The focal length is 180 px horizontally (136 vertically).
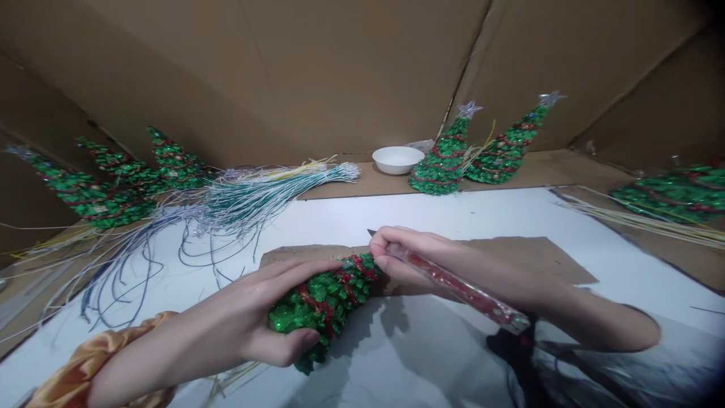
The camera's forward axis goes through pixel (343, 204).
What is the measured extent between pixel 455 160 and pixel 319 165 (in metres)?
0.28

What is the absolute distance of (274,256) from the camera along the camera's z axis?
0.927 ft

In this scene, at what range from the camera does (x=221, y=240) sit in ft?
1.05

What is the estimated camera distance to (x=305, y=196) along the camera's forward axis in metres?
0.40

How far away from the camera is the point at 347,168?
41.1 cm

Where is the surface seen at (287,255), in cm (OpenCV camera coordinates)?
(-8.8, 10.8, 28.3)

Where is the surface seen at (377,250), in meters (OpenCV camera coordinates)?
(0.031, 0.057, 0.163)

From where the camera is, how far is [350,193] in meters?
0.39

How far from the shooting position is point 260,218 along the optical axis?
351 mm

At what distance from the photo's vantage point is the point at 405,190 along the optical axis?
0.38m

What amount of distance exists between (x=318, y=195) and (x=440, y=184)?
24.7 centimetres

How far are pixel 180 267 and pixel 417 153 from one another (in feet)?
1.77

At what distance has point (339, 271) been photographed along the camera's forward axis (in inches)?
7.44

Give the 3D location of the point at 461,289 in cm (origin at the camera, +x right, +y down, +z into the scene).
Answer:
(7.1, 6.9, 10.8)

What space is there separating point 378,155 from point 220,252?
40.7cm

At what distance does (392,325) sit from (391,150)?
418 mm

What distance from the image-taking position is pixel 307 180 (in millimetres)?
401
